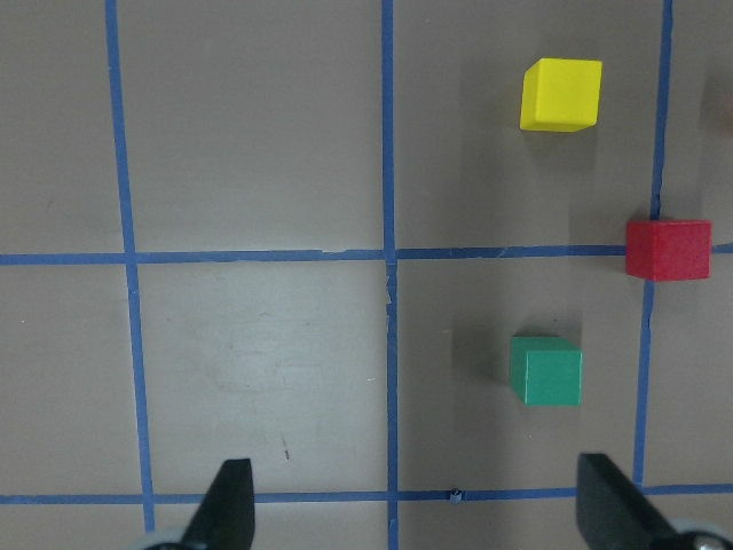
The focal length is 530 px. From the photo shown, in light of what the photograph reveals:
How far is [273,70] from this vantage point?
0.463 meters

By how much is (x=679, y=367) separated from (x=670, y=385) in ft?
0.064

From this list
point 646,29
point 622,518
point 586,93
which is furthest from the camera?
point 646,29

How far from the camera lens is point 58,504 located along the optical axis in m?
0.520

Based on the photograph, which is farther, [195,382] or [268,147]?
[195,382]

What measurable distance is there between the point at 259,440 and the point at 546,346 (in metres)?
0.283

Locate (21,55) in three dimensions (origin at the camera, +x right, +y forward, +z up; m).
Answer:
(-0.304, 0.461, 0.193)

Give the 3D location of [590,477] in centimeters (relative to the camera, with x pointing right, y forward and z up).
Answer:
(5.6, 13.5, -5.1)

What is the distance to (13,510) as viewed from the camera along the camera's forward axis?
1.709 ft

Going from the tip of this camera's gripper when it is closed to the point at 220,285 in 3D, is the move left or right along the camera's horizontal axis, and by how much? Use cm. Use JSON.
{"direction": "left", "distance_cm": 15.0}

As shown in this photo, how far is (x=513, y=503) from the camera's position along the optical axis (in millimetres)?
522

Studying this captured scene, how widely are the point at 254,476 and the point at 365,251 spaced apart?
245 millimetres

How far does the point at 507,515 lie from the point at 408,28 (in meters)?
0.466

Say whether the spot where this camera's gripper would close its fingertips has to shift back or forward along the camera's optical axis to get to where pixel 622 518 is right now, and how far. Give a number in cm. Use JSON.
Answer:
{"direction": "back", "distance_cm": 4.2}

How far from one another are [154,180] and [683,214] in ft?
1.576

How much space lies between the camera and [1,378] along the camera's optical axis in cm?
50.2

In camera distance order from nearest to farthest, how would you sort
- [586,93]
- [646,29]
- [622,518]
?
[622,518] → [586,93] → [646,29]

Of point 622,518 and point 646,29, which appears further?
point 646,29

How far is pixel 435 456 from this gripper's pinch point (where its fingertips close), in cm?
37.7

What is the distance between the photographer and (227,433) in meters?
0.511

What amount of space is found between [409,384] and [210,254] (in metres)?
0.221

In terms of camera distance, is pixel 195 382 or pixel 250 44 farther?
pixel 195 382

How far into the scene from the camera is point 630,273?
48.1 centimetres

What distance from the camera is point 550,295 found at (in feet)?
1.618

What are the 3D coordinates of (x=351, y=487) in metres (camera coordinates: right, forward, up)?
(-0.018, 0.519, -0.206)

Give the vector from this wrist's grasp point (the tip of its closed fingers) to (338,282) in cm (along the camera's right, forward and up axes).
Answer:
(-4.1, 33.0, 5.3)

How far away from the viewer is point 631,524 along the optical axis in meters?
0.114
